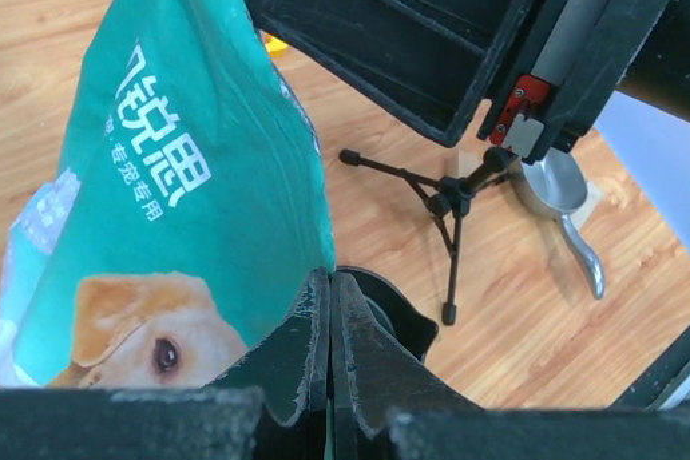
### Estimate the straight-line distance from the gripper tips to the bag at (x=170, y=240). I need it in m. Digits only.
0.08

